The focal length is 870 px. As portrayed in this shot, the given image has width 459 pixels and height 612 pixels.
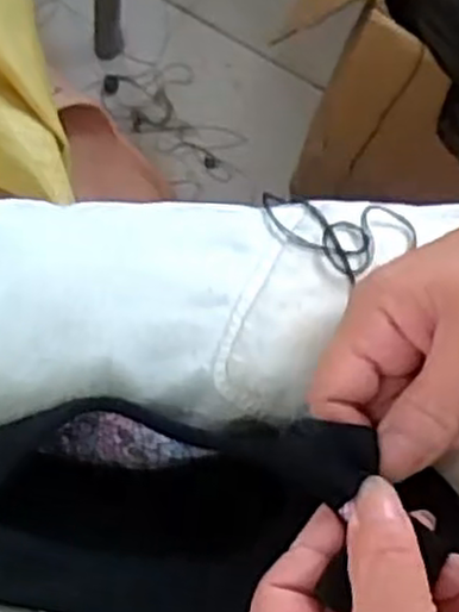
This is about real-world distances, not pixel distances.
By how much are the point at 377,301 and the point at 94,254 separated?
120 millimetres

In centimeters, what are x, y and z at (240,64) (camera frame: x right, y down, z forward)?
(0.9, -24.8, 95.2)

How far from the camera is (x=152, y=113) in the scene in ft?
3.031

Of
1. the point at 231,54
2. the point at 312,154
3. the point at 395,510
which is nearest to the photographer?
the point at 395,510

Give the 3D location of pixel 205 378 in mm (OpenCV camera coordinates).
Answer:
(-10, 30, 355)

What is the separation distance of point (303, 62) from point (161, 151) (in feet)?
0.596

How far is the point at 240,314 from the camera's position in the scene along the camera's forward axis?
0.361 meters

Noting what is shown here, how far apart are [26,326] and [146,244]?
0.064m

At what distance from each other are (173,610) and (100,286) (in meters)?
0.132

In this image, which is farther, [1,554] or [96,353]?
[96,353]

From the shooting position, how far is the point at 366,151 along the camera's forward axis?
70.1cm

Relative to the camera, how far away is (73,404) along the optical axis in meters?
0.338

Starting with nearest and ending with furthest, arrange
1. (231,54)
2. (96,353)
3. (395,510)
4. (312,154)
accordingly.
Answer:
(395,510), (96,353), (312,154), (231,54)

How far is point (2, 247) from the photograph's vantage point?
0.357 meters

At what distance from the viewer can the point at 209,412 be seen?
358 millimetres

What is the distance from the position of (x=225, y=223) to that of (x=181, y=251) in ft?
0.089

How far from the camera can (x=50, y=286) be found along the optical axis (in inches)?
13.82

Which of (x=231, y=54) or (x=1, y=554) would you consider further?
(x=231, y=54)

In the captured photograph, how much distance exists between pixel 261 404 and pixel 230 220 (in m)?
0.084

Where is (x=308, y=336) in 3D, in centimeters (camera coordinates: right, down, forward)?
(3.1, 1.3, 35.7)

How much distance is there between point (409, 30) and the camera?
0.639 m

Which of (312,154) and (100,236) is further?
(312,154)

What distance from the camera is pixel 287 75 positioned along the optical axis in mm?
954
